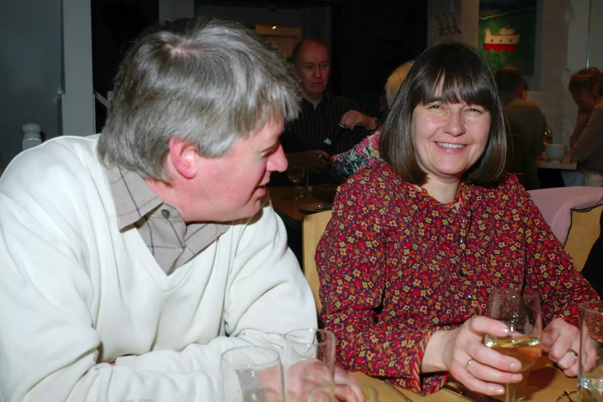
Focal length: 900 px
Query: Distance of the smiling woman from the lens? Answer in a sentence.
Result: It's about 1.58 m away.
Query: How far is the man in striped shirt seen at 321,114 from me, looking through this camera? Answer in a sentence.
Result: I'd say 3.53 m.
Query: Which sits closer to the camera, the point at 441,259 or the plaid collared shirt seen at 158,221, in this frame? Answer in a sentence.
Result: The plaid collared shirt seen at 158,221 is nearer the lens.
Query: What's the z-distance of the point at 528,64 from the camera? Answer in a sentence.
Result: It's 4.60 m away.
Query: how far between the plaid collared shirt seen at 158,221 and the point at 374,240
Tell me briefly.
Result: Roughly 0.37 m in a straight line.
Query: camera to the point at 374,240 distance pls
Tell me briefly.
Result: About 1.50 m.
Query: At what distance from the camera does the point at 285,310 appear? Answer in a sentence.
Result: The point at 285,310 sits about 1.43 m away.
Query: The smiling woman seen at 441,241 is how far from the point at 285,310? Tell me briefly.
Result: ~0.32 m
